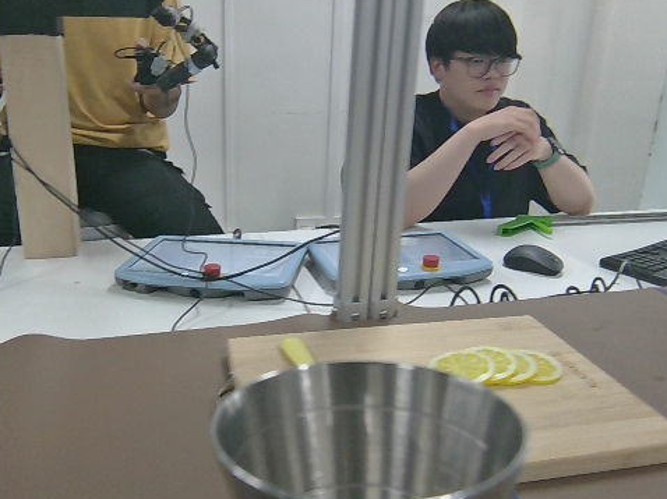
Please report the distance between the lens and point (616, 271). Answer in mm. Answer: Point (616, 271) has a depth from the camera of 1220 millimeters.
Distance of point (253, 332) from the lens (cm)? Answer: The z-distance from the camera to point (253, 332) is 67.5 centimeters.
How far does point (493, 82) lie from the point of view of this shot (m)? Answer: Point (493, 82) is at a depth of 1.461 meters.
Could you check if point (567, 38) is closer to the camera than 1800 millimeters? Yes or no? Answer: no
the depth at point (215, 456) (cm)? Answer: Point (215, 456) is at a depth of 47.9 centimeters.
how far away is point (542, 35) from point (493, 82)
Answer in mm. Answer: A string stretched from point (493, 82) to point (542, 35) would measure 1287 millimeters.
